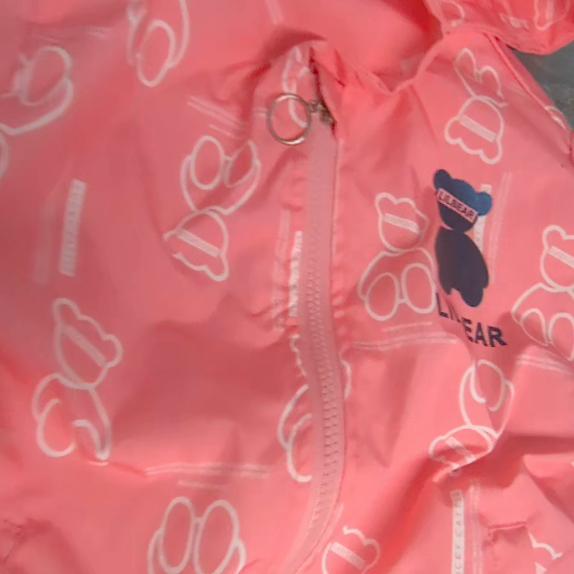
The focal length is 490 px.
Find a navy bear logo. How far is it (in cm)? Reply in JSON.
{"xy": [462, 204], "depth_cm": 26.0}
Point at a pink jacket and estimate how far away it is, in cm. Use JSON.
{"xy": [222, 360], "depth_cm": 21.1}
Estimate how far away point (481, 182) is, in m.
0.261
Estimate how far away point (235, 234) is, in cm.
22.5
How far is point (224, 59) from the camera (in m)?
0.223
